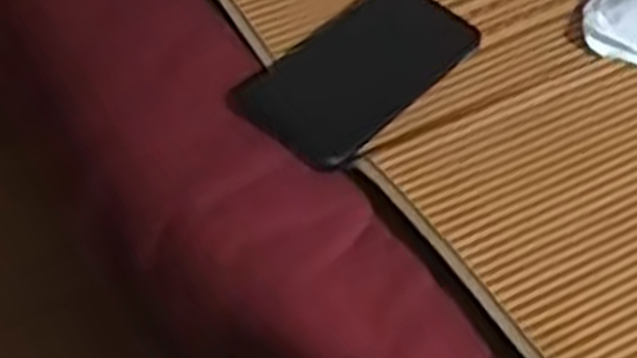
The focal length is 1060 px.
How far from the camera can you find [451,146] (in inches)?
26.03

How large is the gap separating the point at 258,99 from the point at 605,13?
0.818ft

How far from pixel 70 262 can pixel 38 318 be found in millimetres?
68

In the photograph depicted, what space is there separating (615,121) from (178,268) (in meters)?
0.300

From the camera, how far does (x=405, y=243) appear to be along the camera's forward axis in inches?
24.30

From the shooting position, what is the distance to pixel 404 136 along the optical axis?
657 mm

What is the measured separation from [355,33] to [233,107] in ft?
0.320

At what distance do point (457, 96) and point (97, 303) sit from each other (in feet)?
1.917

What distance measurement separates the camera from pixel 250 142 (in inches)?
25.72

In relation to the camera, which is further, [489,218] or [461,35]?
[461,35]

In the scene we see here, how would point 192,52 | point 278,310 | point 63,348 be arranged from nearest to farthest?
point 278,310, point 192,52, point 63,348

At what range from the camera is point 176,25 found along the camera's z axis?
2.202 ft

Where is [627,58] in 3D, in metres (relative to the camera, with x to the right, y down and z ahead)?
(0.209, -0.081, 0.710)

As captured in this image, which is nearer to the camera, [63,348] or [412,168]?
[412,168]

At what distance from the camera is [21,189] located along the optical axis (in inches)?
47.10

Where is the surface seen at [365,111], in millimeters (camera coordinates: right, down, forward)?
(30, -42, 662)

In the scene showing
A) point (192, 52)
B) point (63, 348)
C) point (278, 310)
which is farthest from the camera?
point (63, 348)

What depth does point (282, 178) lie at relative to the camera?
2.104 feet

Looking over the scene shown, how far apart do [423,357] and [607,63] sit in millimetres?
261

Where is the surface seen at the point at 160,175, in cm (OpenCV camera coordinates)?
(-9.5, -0.2, 64.0)

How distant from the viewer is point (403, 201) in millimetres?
633

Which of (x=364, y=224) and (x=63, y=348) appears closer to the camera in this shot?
(x=364, y=224)

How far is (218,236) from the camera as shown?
2.043 ft
